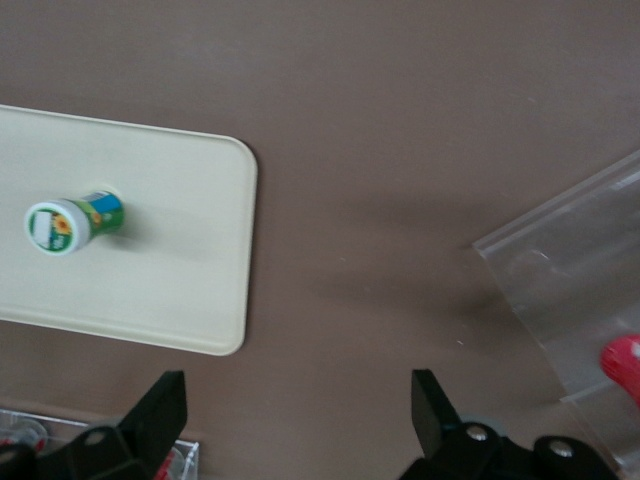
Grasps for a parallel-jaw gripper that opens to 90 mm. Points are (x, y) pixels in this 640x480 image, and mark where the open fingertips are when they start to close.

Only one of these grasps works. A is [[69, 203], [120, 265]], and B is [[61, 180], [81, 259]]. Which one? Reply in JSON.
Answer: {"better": "B", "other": "finger_hits_object"}

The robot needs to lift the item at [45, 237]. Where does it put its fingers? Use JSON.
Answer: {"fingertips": [[56, 187], [90, 255]]}

